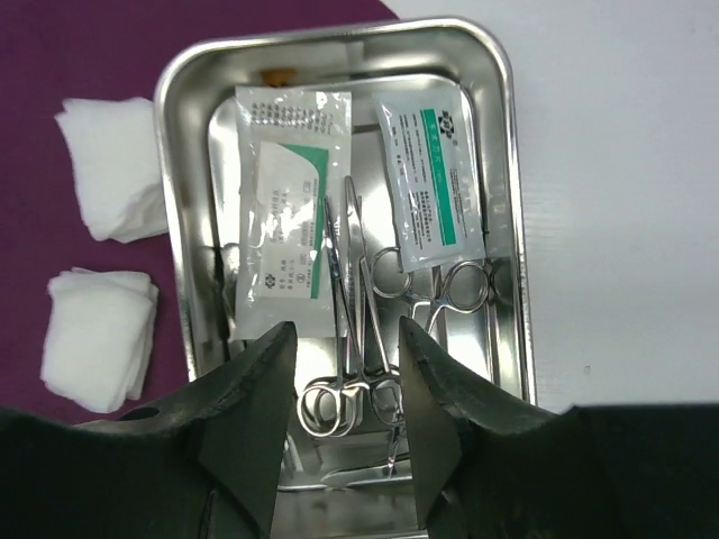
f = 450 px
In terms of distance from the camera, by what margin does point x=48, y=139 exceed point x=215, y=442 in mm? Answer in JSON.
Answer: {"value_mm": 180}
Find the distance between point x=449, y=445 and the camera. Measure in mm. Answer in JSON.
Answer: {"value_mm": 59}
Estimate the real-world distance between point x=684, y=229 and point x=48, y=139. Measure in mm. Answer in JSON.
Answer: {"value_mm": 355}
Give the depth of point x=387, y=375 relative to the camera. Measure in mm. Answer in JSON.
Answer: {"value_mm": 241}
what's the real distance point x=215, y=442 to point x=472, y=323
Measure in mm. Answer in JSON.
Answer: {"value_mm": 197}
